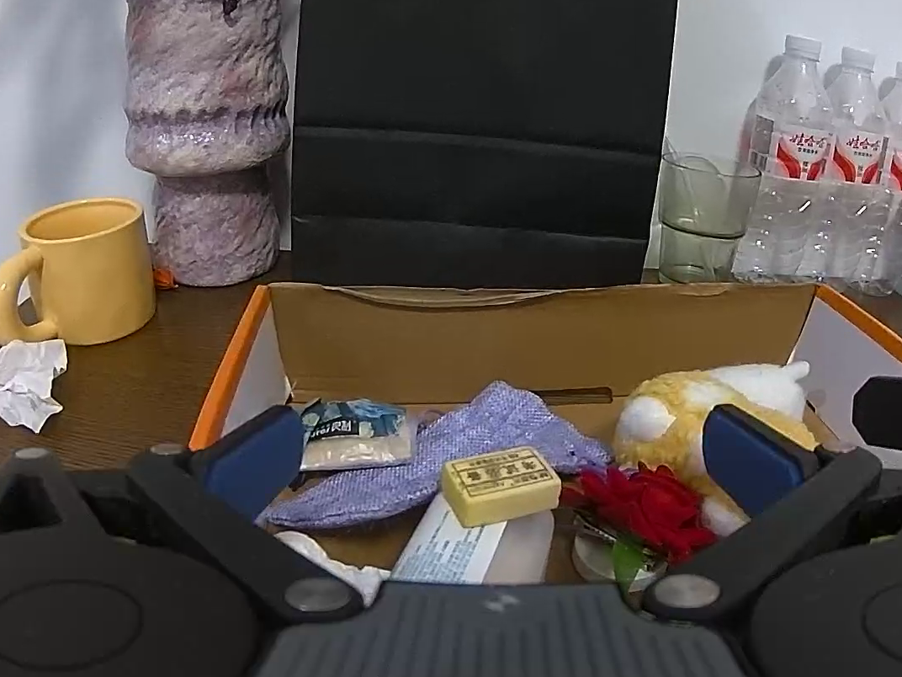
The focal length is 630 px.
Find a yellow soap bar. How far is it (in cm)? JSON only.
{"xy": [501, 480], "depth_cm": 17.9}
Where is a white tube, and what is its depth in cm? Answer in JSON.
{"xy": [474, 543], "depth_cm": 16.6}
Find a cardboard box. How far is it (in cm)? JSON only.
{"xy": [542, 320], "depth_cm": 32.9}
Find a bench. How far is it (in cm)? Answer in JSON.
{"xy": [113, 400], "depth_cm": 30.4}
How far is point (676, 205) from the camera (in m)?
0.501
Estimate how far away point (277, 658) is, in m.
0.047
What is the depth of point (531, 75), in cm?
40.3
